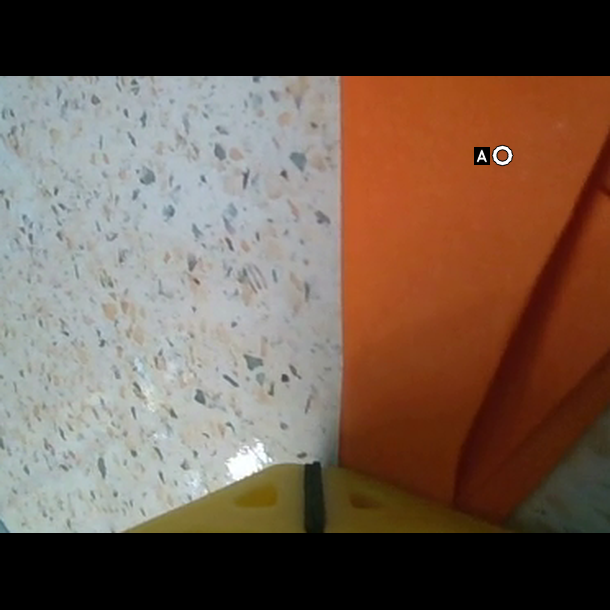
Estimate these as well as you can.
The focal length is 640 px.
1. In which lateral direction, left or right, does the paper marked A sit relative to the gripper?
right
